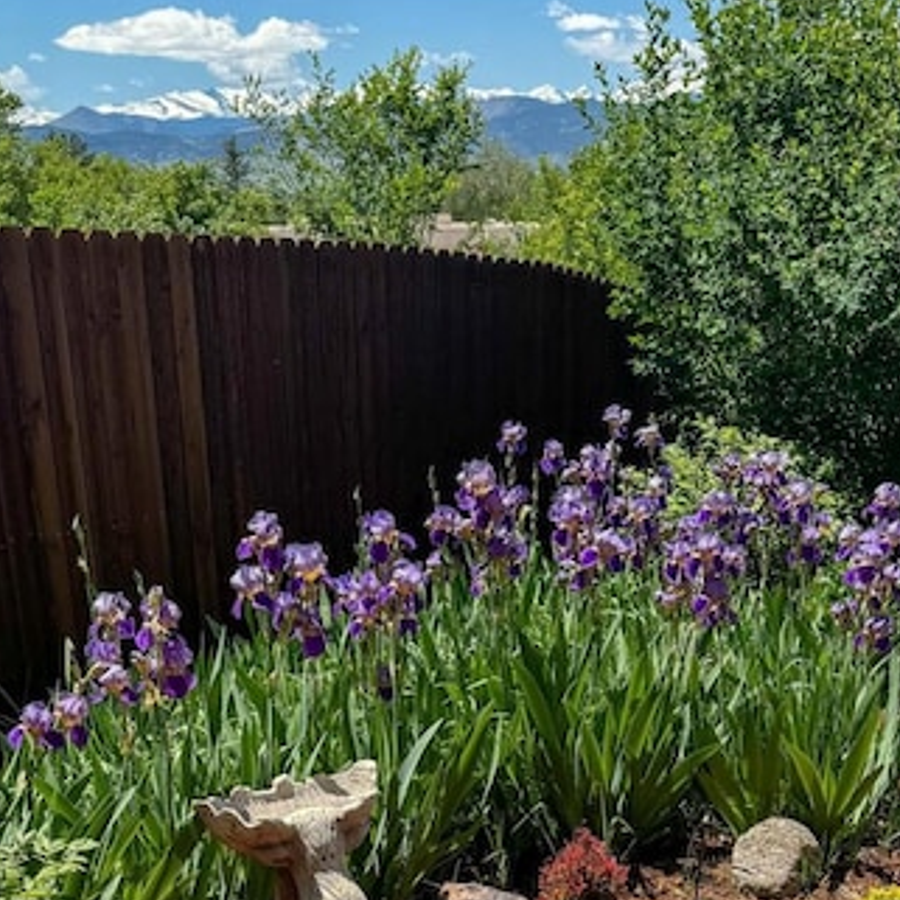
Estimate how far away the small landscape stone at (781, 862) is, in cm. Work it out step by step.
Edge pixels: (730, 858), (822, 858)
Physical span ≈ 25.0 cm
Span in the image = 822 - 730 = 92 px
Focal length ≈ 1350 px
Depth = focal length · physical span / span in the image = 1350 · 25.0 / 92 = 366.8 cm
